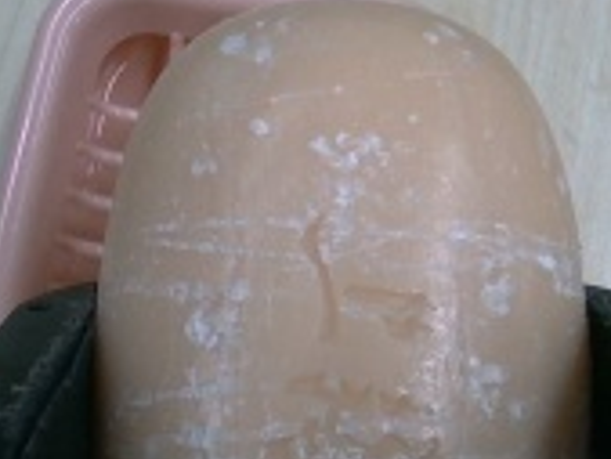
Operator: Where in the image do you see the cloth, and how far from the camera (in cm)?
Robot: I can't spot any cloth.
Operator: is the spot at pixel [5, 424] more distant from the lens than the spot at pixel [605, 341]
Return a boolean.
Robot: false
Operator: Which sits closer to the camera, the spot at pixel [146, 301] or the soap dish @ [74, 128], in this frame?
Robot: the spot at pixel [146, 301]
